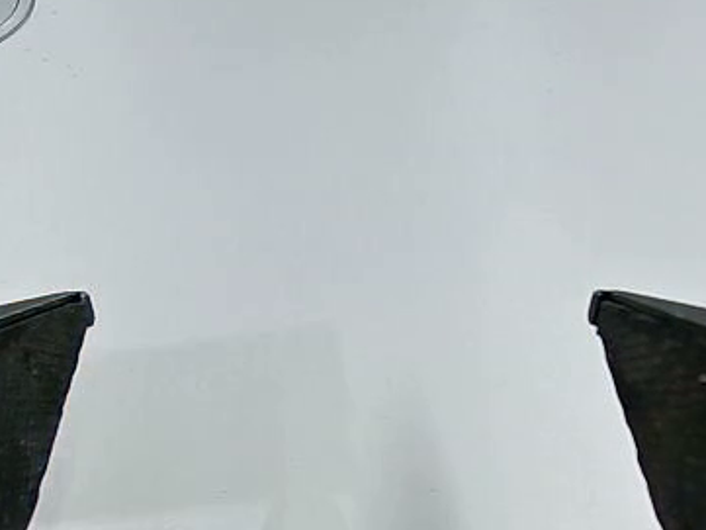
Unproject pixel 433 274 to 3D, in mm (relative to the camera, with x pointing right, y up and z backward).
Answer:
(22, -3, -161)

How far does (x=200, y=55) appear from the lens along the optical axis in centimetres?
20.9

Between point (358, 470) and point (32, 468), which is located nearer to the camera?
point (32, 468)

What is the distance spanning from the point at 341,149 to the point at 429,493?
10.5 cm

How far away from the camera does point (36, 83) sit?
203 mm

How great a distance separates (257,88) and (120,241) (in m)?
0.070

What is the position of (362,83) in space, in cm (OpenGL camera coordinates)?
(0.3, 6.1, -20.1)

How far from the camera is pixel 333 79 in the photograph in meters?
0.202

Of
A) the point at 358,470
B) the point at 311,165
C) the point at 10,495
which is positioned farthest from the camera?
the point at 311,165

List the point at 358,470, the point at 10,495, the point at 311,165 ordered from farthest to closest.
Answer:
the point at 311,165, the point at 358,470, the point at 10,495

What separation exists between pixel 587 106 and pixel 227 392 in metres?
0.143

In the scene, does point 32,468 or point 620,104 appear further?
point 620,104

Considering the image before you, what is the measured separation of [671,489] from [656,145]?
13.6 centimetres

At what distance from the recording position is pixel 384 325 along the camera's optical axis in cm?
15.3

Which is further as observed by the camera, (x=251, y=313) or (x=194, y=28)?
(x=194, y=28)

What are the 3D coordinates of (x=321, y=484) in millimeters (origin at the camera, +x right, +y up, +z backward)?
(-7, -49, -131)

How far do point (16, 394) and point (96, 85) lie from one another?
0.497 feet

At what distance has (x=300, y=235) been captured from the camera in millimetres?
169

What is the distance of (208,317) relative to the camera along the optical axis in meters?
0.155

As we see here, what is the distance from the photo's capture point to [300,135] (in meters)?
0.189

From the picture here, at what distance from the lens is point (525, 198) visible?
6.88 inches

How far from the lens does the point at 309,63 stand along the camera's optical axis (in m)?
0.206

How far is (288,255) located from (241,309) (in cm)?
2.1
